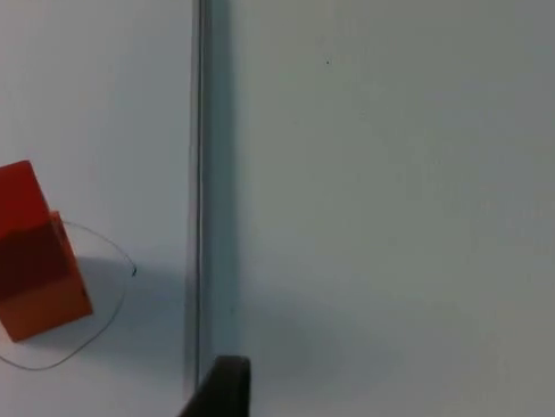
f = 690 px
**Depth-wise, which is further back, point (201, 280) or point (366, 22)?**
point (366, 22)

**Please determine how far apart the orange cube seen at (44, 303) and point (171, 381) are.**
about 8.6 centimetres

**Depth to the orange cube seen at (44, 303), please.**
about 40.2 centimetres

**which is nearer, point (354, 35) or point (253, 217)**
point (253, 217)

